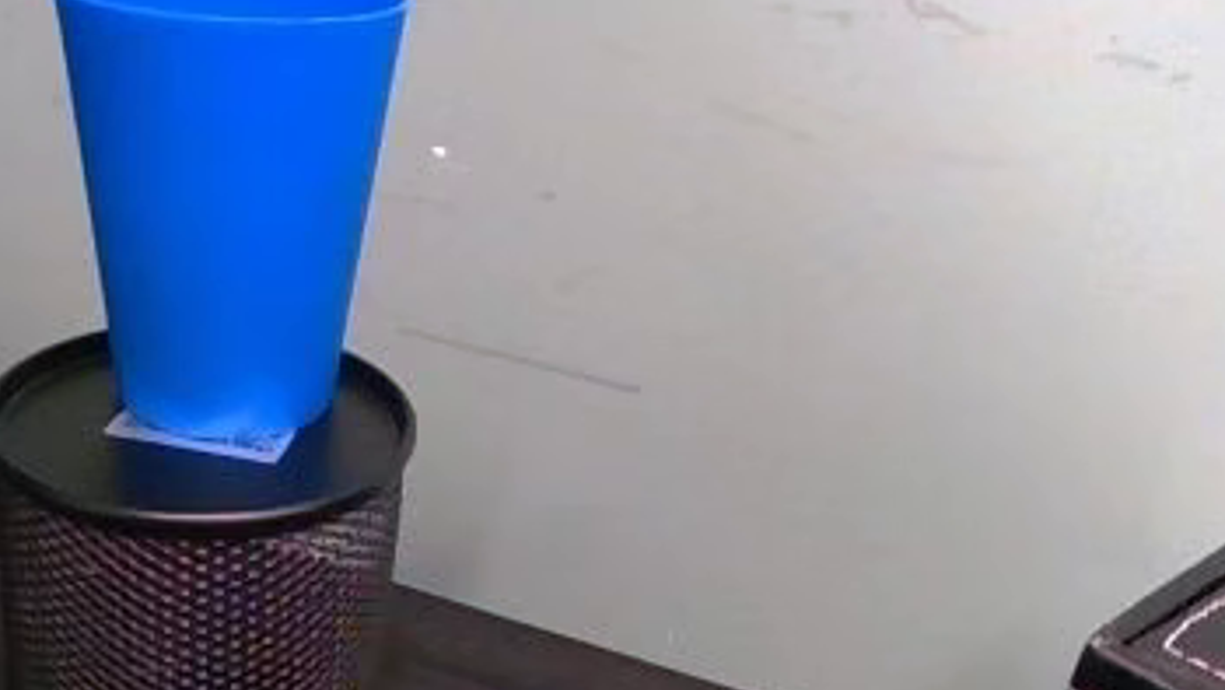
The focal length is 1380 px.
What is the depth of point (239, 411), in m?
0.262
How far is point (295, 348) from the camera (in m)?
0.258
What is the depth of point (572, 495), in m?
0.666
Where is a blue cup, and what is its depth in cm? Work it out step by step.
Location: (229, 208)
Edges: (89, 192), (369, 192)
Apparent size = 369 - 89 = 280 px
True size ~ 5.0 cm
Depth = focal length * true size / apparent size = 1380 * 5.0 / 280 = 24.6 cm
